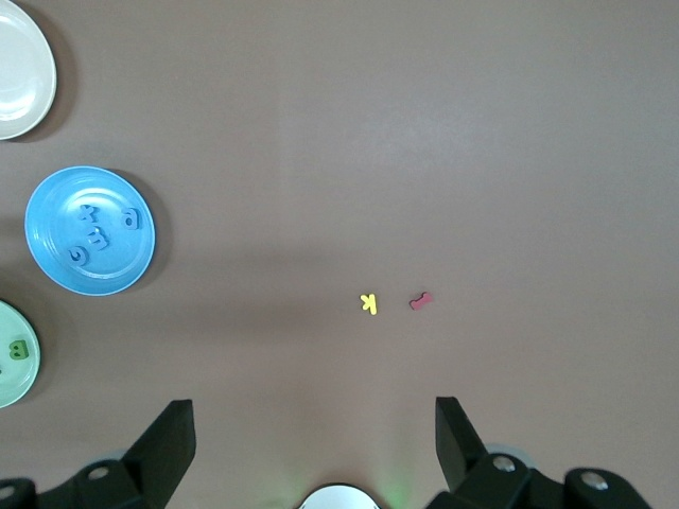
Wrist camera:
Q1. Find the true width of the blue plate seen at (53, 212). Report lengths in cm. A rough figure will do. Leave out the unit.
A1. 20

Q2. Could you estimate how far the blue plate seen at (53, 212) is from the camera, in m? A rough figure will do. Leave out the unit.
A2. 0.63

